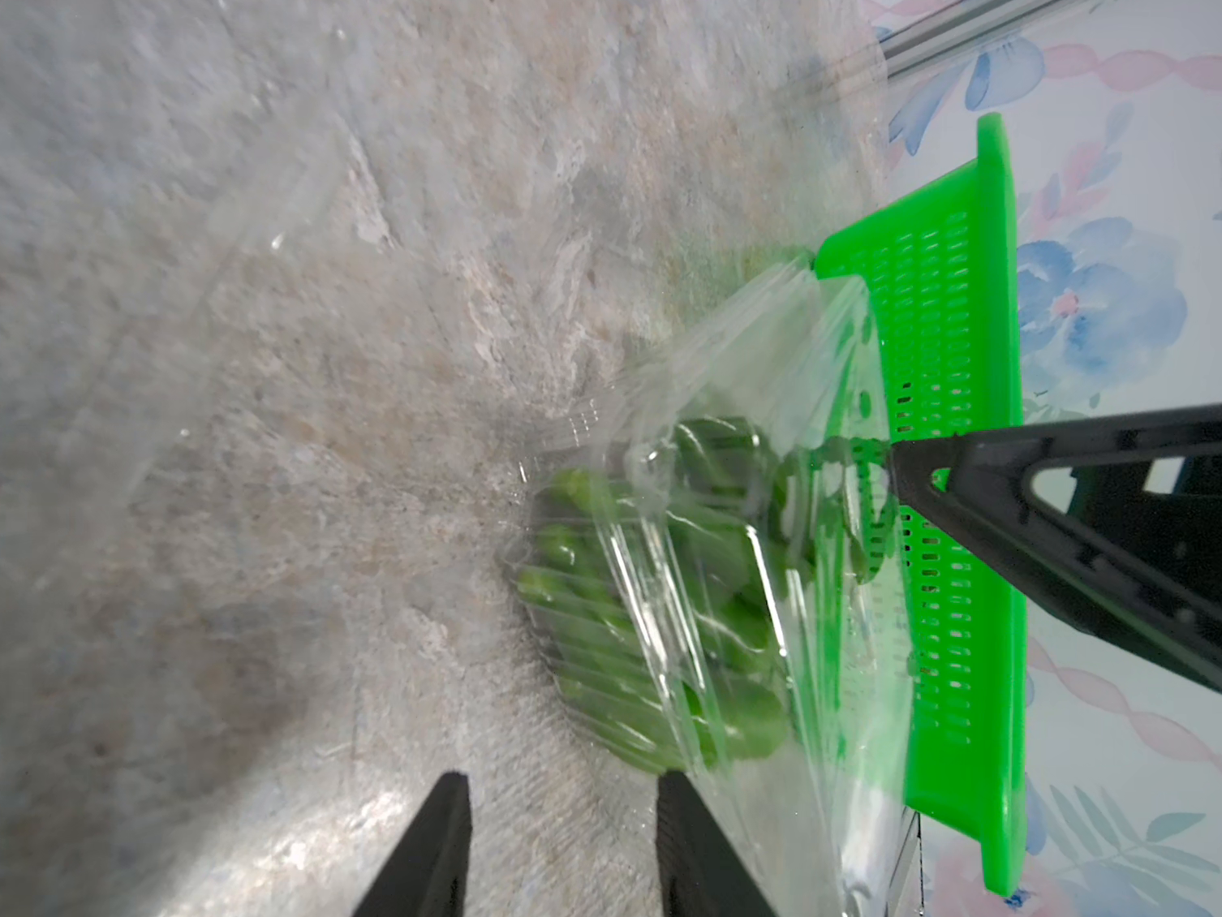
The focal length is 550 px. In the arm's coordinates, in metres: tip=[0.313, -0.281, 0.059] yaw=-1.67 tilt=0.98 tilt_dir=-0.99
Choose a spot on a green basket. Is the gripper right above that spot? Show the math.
Green basket: at (931, 251)
Where the gripper would land: (415, 728)
Offset right in the image ≈ 0.256 m
Offset up in the image ≈ 0.174 m
Image right, in the arm's axes = (cos(yaw), sin(yaw)) = (cos(-1.67), sin(-1.67)) = (-0.099, -0.995)
Image up, in the arm's axes = (-sin(yaw), cos(yaw)) = (0.995, -0.099)
Move = offset right * image right + offset up * image up = 0.256 * (-0.099, -0.995) + 0.174 * (0.995, -0.099) = (0.148, -0.272) m
Target = tip + move = (0.313, -0.281) + (0.148, -0.272) = (0.461, -0.553) m
Distance to move = sqrt(0.148^2 + (-0.272)^2) = 0.310 m
Lined up (within 0.02 m)? 0.310 >= 0.02, so no
